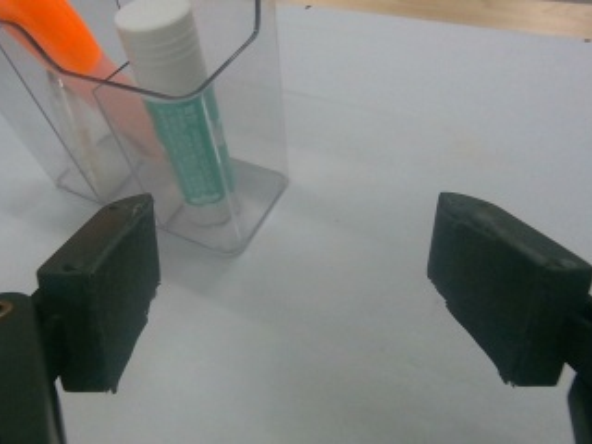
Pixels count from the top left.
Input: How far away from the viewer does point (232, 411) sit? [centimeters] Leave out the unit.
Output: 14.3
Input: How far away from the viewer does point (47, 200) sit? [centimeters] Leave out the unit.
Output: 21.4
Input: How far away from the viewer does point (78, 167) sit? [centimeters] Leave out the unit.
Output: 18.6
Input: How far away from the viewer does point (420, 150) sit? [centimeters] Leave out the unit.
Output: 22.4
Input: How far away from the viewer does point (352, 178) sit? [centimeters] Leave out the unit.
Output: 21.3
Input: How far away from the viewer does point (524, 147) sit? [centimeters] Leave out the unit.
Output: 22.2
Input: What is the direct line distance between point (420, 150) and point (47, 200)? [centimeters] Leave out the unit.
Output: 20.8
Input: What is the distance between the camera and point (256, 296)? [centimeters] Leave out the unit.
Output: 17.2
